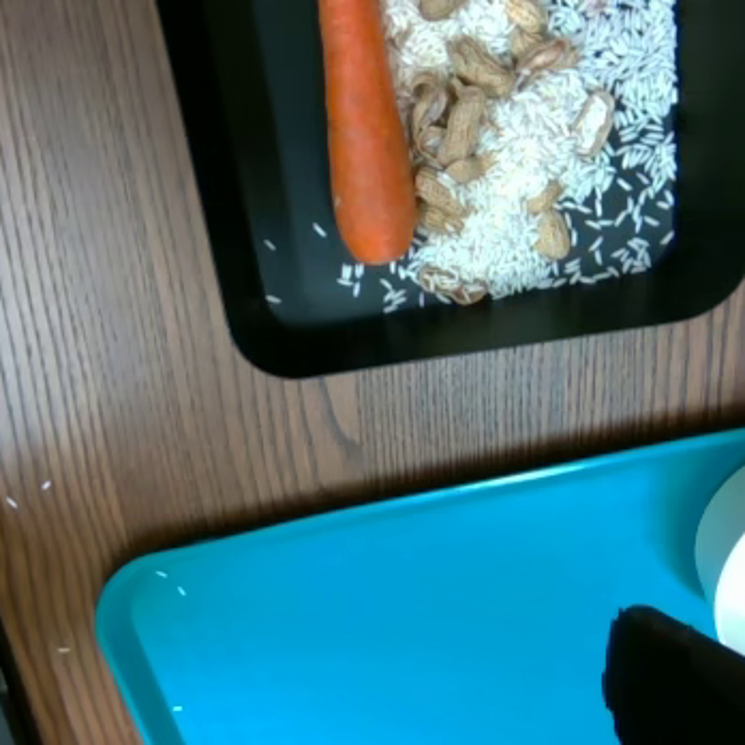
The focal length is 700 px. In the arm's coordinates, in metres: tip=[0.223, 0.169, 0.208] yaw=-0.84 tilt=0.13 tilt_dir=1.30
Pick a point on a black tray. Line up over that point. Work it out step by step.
Black tray: pixel (240, 41)
Spot straight below the gripper: (313, 296)
Offset right in the picture ≈ -0.030 m
Offset up in the picture ≈ 0.098 m
Picture right, in the arm's axes = (cos(yaw), sin(yaw)) = (cos(-0.84), sin(-0.84)) = (0.667, -0.745)
Picture up, in the arm's axes = (-sin(yaw), cos(yaw)) = (0.745, 0.667)
Move = offset right × picture right + offset up × picture up = -0.030 × (0.667, -0.745) + 0.098 × (0.745, 0.667) = (0.053, 0.088) m
Goal = tip + move = (0.223, 0.169) + (0.053, 0.088) = (0.276, 0.257) m
Distance to move = √(0.053² + 0.088²) = 0.103 m
Already lined up (within 0.02 m)? 0.103 ≥ 0.02, so no
